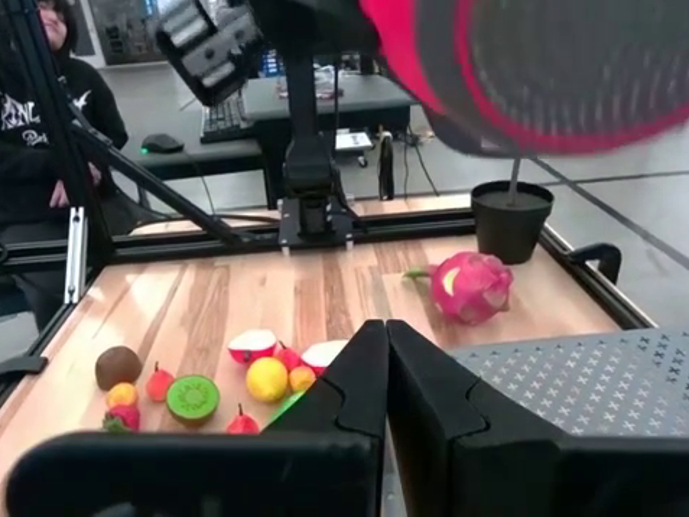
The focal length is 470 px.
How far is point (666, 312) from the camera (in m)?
1.901
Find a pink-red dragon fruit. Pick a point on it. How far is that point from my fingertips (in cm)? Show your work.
Where the fingertips would meet: pixel (387, 340), depth ≈ 10.9 cm
Pink-red dragon fruit: pixel (471, 279), depth ≈ 53.5 cm
Forward = object depth − fingertip depth = 53.5 − 10.9 = 42.6 cm
Right of the fingertips ≈ 13.7 cm
Down from the fingertips ≈ 0.3 cm
Total distance = √(forward² + right² + down²) = √(42.6² + 13.7² + 0.3²) = 44.7 cm
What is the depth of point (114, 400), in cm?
47.3
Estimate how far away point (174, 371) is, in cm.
54.5
